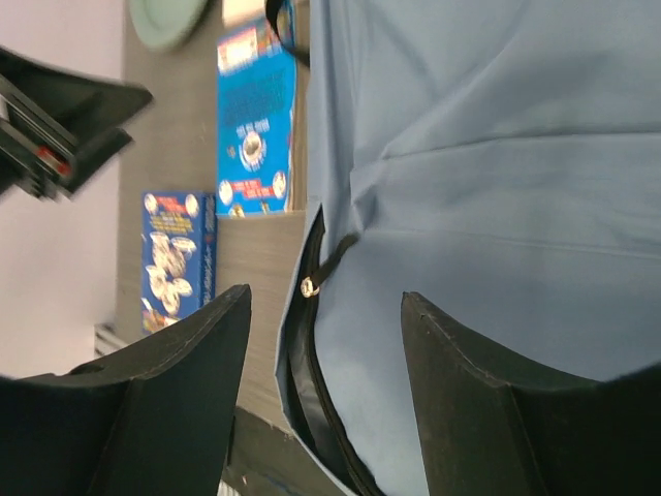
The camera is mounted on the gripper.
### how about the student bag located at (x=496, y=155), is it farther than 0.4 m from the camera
Nope

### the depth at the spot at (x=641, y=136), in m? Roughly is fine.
0.20 m

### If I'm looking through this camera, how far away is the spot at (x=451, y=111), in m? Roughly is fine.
0.23 m

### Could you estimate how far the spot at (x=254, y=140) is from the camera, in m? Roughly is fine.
0.41 m

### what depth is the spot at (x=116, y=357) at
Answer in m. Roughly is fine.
0.08 m

